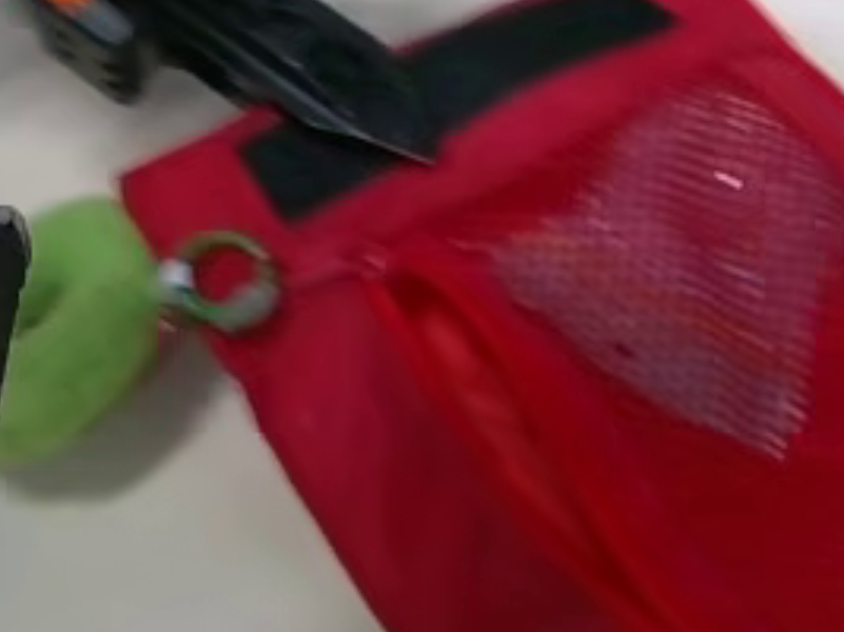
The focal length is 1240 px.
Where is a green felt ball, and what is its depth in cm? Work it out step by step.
Location: (90, 323)
Edge pixels: (65, 448), (110, 199)
Span in pixels = sqrt((110 - 65)^2 + (448 - 199)^2) = 253 px
Physical span: about 6.1 cm
Distance = focal length * physical span / span in pixels = 1240 * 6.1 / 253 = 29.9 cm
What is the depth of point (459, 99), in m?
0.31
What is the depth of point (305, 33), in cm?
30.2
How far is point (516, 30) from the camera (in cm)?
32.3
